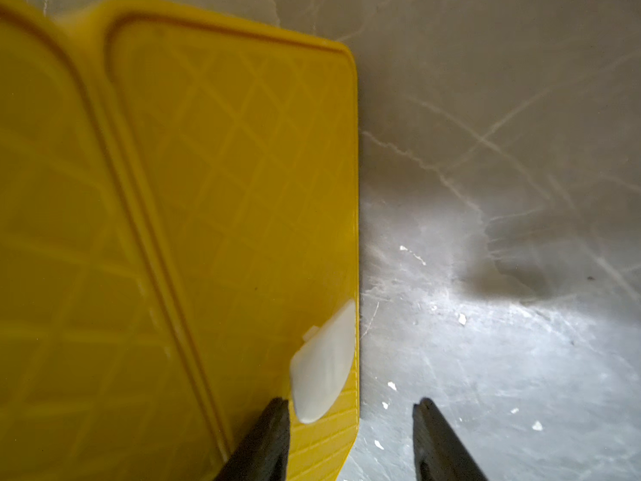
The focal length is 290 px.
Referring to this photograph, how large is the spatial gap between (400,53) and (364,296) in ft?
0.300

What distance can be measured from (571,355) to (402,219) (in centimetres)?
7.3

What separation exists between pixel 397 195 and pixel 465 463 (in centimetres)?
7.8

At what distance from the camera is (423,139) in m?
0.095

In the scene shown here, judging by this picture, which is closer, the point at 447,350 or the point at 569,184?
the point at 569,184

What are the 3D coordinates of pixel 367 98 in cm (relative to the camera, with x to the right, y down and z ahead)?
(1.7, -4.6, 10.0)

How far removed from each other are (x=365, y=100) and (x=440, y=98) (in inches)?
1.00

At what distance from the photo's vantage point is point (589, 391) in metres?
0.093

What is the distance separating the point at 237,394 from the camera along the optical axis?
0.254 ft

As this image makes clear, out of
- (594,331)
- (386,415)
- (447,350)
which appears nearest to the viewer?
(594,331)

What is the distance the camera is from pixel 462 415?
130mm

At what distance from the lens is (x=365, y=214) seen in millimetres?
118

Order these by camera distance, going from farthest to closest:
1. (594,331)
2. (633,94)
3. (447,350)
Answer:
(447,350) → (594,331) → (633,94)

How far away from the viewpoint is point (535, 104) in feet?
0.245

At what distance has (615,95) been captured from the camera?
0.214 feet

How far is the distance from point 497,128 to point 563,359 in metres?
0.079

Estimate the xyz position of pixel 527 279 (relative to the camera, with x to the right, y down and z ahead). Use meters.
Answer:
(0.070, 0.012, 0.092)

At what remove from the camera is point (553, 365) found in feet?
0.318

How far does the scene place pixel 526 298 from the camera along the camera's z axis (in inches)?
3.70

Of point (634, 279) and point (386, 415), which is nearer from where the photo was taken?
point (634, 279)

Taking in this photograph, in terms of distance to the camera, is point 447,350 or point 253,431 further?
point 447,350

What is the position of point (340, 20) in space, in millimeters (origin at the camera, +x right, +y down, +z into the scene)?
(7, -67, 96)
